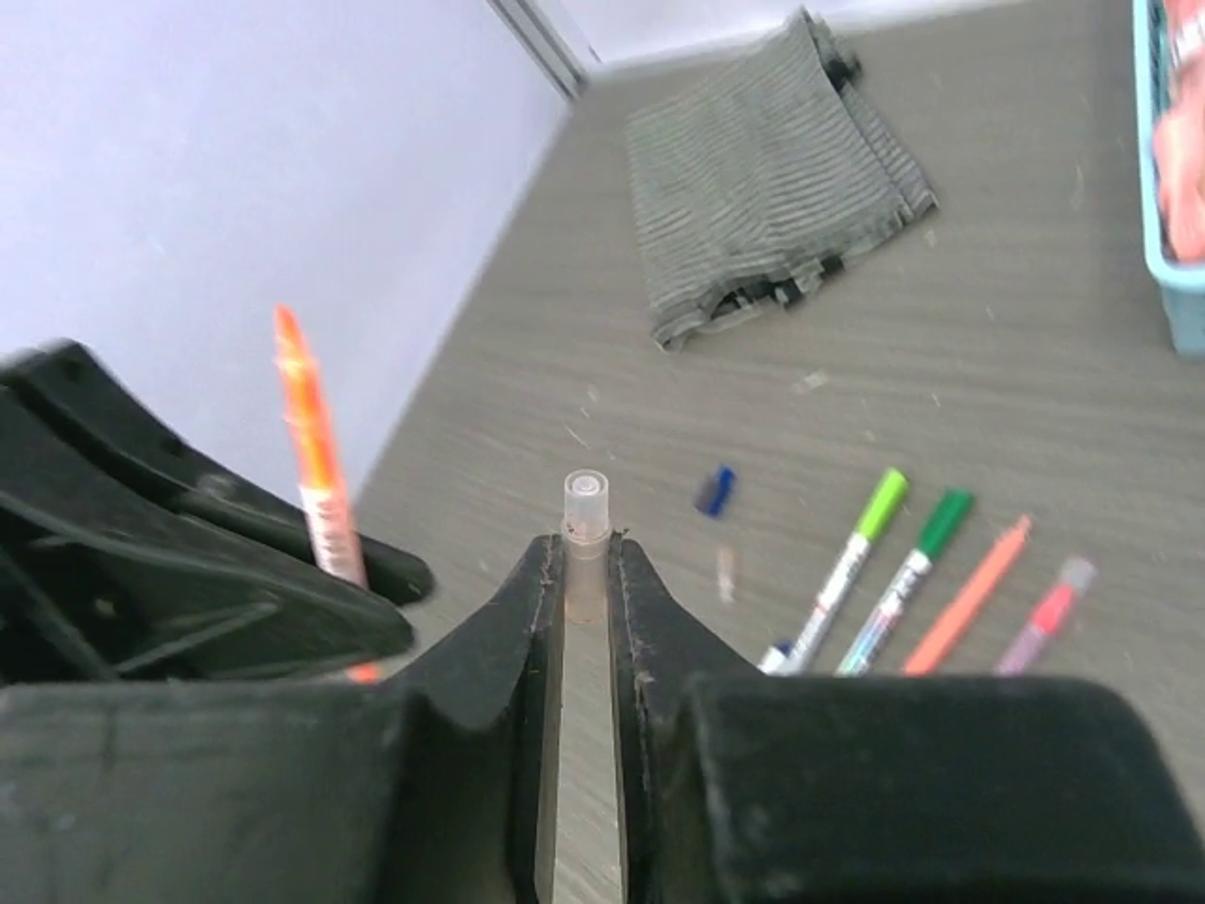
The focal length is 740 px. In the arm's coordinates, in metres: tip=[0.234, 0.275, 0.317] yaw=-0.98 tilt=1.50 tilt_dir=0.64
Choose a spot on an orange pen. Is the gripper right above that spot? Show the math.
Orange pen: at (968, 601)
Going straight down, the gripper lands at: (941, 792)
Gap right in the image ≈ 0.037 m
Gap up in the image ≈ 0.084 m
Image right, in the arm's axes = (cos(yaw), sin(yaw)) = (cos(-0.98), sin(-0.98)) = (0.557, -0.830)
Image up, in the arm's axes = (-sin(yaw), cos(yaw)) = (0.830, 0.557)
Move = gap right × image right + gap up × image up = 0.037 × (0.557, -0.830) + 0.084 × (0.830, 0.557) = (0.090, 0.016) m
New position = tip + move = (0.234, 0.275) + (0.090, 0.016) = (0.324, 0.291) m
Distance to move = √(0.090² + 0.016²) = 0.091 m
Lined up (within 0.02 m)? 0.091 ≥ 0.02, so no
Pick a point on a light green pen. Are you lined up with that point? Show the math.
Light green pen: at (868, 535)
Going straight down, the gripper lands at: (941, 792)
Gap right in the image ≈ -0.002 m
Gap up in the image ≈ 0.132 m
Image right, in the arm's axes = (cos(yaw), sin(yaw)) = (cos(-0.98), sin(-0.98)) = (0.557, -0.830)
Image up, in the arm's axes = (-sin(yaw), cos(yaw)) = (0.830, 0.557)
Move = gap right × image right + gap up × image up = -0.002 × (0.557, -0.830) + 0.132 × (0.830, 0.557) = (0.108, 0.075) m
New position = tip + move = (0.234, 0.275) + (0.108, 0.075) = (0.342, 0.350) m
Distance to move = √(0.108² + 0.075²) = 0.131 m
Lined up (within 0.02 m)? 0.131 ≥ 0.02, so no
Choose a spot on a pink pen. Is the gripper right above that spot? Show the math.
Pink pen: at (1047, 616)
Going straight down, the gripper lands at: (941, 792)
Gap right in the image ≈ 0.069 m
Gap up in the image ≈ 0.068 m
Image right, in the arm's axes = (cos(yaw), sin(yaw)) = (cos(-0.98), sin(-0.98)) = (0.557, -0.830)
Image up, in the arm's axes = (-sin(yaw), cos(yaw)) = (0.830, 0.557)
Move = gap right × image right + gap up × image up = 0.069 × (0.557, -0.830) + 0.068 × (0.830, 0.557) = (0.095, -0.019) m
New position = tip + move = (0.234, 0.275) + (0.095, -0.019) = (0.329, 0.256) m
Distance to move = √(0.095² + (-0.019)²) = 0.097 m
Lined up (within 0.02 m)? 0.097 ≥ 0.02, so no
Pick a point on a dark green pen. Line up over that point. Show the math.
Dark green pen: at (947, 516)
Going straight down, the gripper lands at: (941, 792)
Gap right in the image ≈ 0.041 m
Gap up in the image ≈ 0.131 m
Image right, in the arm's axes = (cos(yaw), sin(yaw)) = (cos(-0.98), sin(-0.98)) = (0.557, -0.830)
Image up, in the arm's axes = (-sin(yaw), cos(yaw)) = (0.830, 0.557)
Move = gap right × image right + gap up × image up = 0.041 × (0.557, -0.830) + 0.131 × (0.830, 0.557) = (0.132, 0.039) m
New position = tip + move = (0.234, 0.275) + (0.132, 0.039) = (0.366, 0.314) m
Distance to move = √(0.132² + 0.039²) = 0.138 m
Lined up before the move (within 0.02 m)? 0.138 ≥ 0.02, so no
